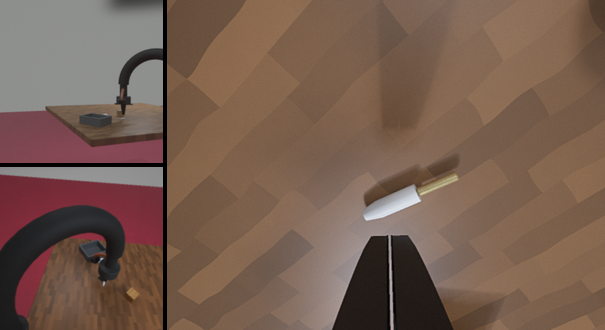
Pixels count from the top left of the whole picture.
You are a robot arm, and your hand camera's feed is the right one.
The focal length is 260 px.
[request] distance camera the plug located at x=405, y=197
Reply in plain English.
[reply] 0.108 m from the camera.
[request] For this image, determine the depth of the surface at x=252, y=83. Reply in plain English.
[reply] The depth is 0.097 m.
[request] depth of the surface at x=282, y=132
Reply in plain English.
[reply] The camera is 0.105 m from the surface at x=282, y=132.
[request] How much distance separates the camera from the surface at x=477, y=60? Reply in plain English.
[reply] 0.093 m from the camera.
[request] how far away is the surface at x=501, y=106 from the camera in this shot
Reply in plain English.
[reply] 0.100 m, roughly.
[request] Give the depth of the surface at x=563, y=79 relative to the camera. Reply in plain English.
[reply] The depth is 0.096 m.
